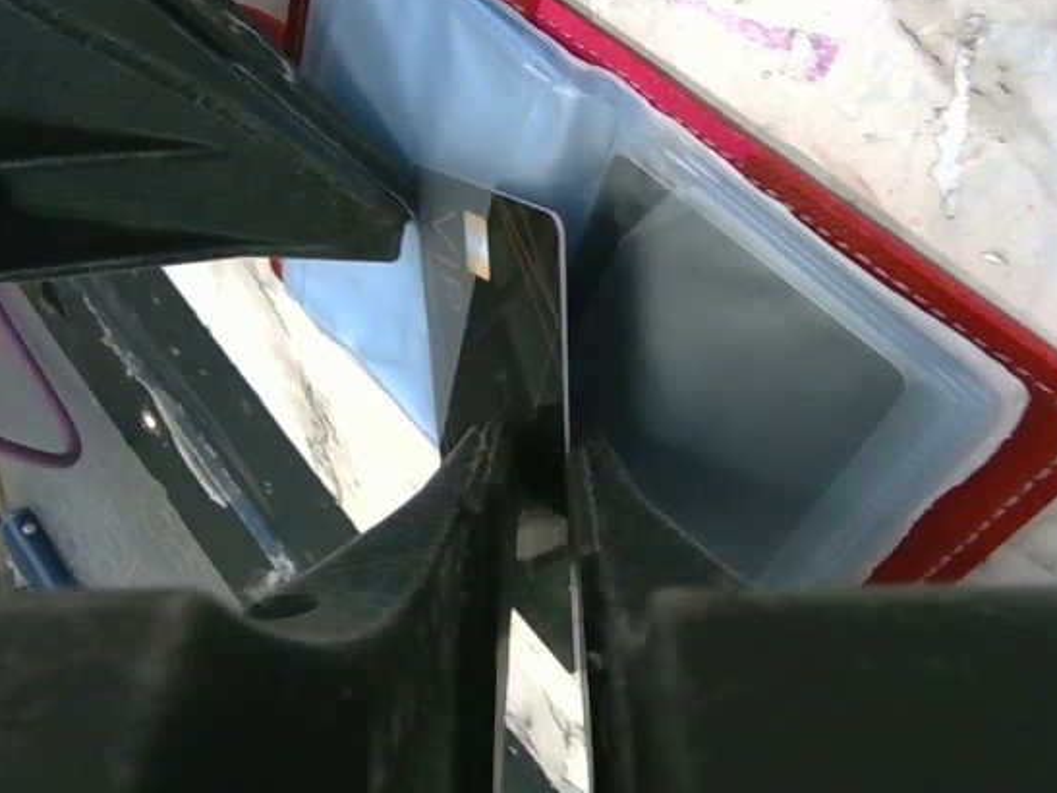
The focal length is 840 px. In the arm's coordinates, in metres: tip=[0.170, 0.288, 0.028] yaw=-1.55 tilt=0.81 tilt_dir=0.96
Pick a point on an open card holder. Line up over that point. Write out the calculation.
Open card holder: pixel (1025, 426)
Going straight down, the gripper lands at: (599, 407)
Offset right in the image: about 0.072 m
Offset up in the image: about 0.024 m (as if seen from straight overhead; perspective puts the point's pixel below the landing spot)
Image right, in the arm's axes = (cos(yaw), sin(yaw)) = (cos(-1.55), sin(-1.55)) = (0.021, -1.000)
Image up, in the arm's axes = (-sin(yaw), cos(yaw)) = (1.000, 0.021)
Move = offset right * image right + offset up * image up = 0.072 * (0.021, -1.000) + 0.024 * (1.000, 0.021) = (0.026, -0.071) m
Target = tip + move = (0.170, 0.288) + (0.026, -0.071) = (0.196, 0.217) m
Distance to move = sqrt(0.026^2 + (-0.071)^2) = 0.076 m
Lined up before moving (within 0.02 m)? 0.076 >= 0.02, so no
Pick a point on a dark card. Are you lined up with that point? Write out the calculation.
Dark card: pixel (522, 310)
Going straight down, the gripper lands at: (599, 407)
Offset right in the image: about -0.004 m
Offset up in the image: about 0.024 m
Image right, in the arm's axes = (cos(yaw), sin(yaw)) = (cos(-1.55), sin(-1.55)) = (0.021, -1.000)
Image up, in the arm's axes = (-sin(yaw), cos(yaw)) = (1.000, 0.021)
Move = offset right * image right + offset up * image up = -0.004 * (0.021, -1.000) + 0.024 * (1.000, 0.021) = (0.024, 0.005) m
Target = tip + move = (0.170, 0.288) + (0.024, 0.005) = (0.194, 0.293) m
Distance to move = sqrt(0.024^2 + 0.005^2) = 0.025 m
Lined up (within 0.02 m)? 0.025 >= 0.02, so no
